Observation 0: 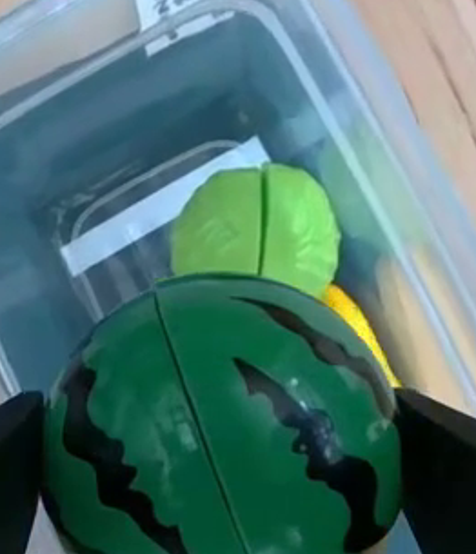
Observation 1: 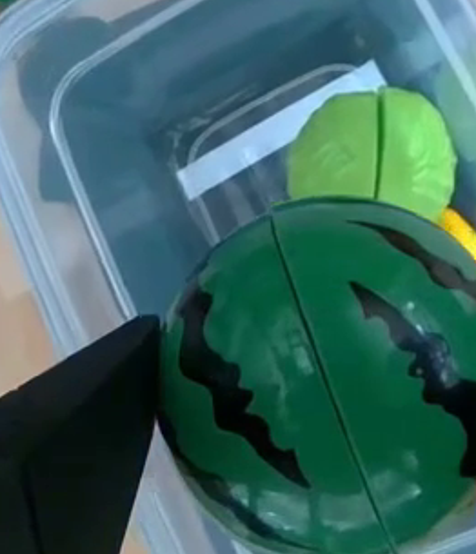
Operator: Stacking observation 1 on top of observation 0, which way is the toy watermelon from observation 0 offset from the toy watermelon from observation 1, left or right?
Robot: left
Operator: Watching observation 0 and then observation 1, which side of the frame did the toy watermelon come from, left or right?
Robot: left
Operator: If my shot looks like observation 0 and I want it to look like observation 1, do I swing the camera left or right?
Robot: left
